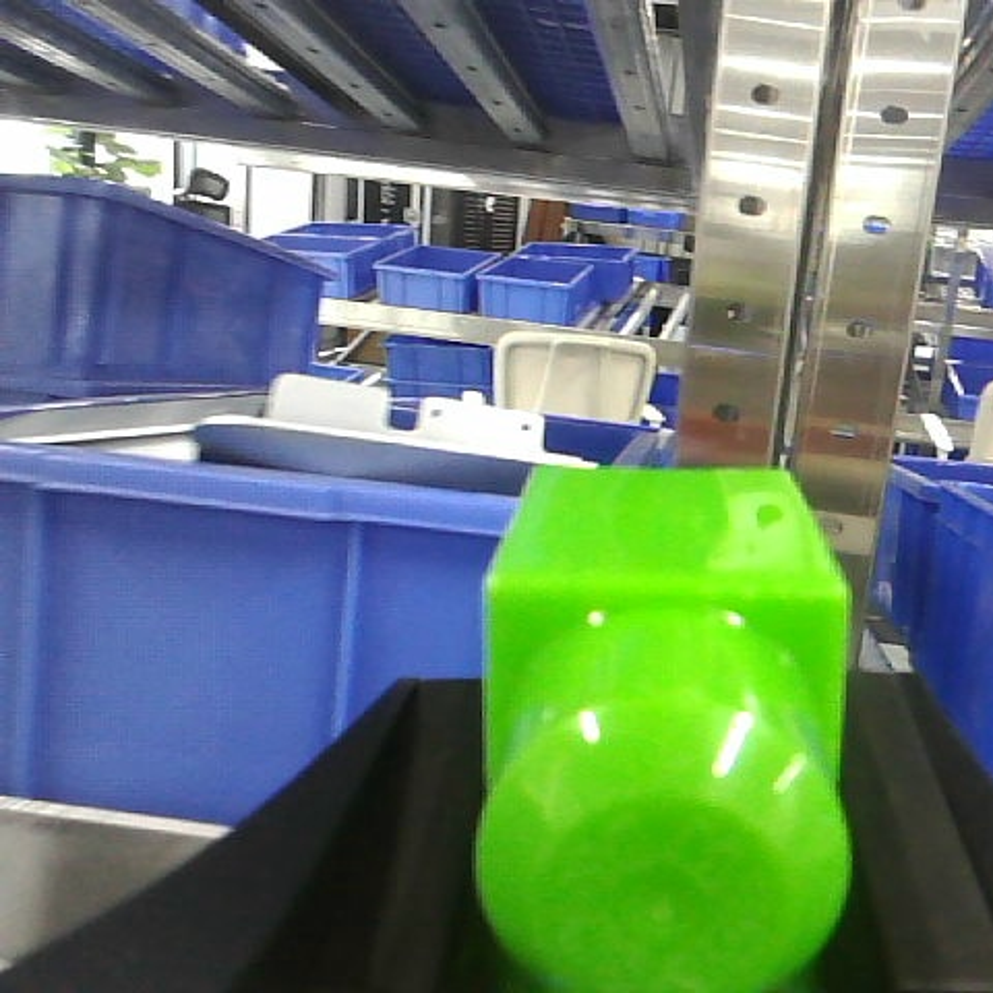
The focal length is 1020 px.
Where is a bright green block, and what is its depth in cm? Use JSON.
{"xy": [665, 849], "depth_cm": 7.6}
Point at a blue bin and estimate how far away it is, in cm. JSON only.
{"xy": [131, 294], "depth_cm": 84.8}
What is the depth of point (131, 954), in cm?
6.6
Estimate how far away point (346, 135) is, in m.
1.050
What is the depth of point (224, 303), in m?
0.927
